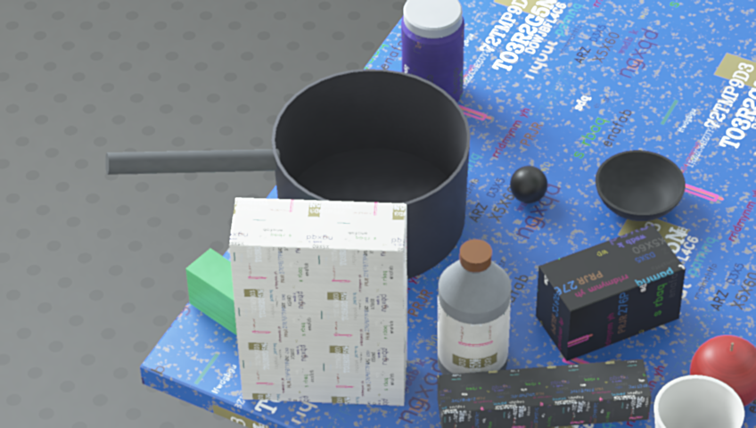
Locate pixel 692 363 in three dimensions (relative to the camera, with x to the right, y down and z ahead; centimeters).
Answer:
(30.1, 14.3, 218.2)

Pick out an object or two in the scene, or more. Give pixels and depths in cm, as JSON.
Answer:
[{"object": "ball", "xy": [529, 185], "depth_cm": 235.6}]

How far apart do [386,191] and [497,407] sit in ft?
1.09

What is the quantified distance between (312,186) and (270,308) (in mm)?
315

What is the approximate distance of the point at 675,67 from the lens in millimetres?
2523

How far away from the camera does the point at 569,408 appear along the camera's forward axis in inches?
85.18

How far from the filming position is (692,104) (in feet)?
8.14

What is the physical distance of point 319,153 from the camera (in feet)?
7.93

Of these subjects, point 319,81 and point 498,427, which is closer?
point 498,427

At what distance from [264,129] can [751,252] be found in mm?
1143

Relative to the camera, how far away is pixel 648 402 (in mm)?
2168

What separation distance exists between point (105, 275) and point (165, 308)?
10.5cm

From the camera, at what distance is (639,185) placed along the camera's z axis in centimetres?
239.5

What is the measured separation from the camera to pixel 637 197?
238.3 centimetres

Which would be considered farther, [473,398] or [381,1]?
[381,1]

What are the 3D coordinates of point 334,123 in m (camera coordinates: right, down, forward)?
(-0.046, -0.095, 2.399)

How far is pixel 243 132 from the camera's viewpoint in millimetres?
3321

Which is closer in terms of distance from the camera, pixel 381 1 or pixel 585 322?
pixel 585 322
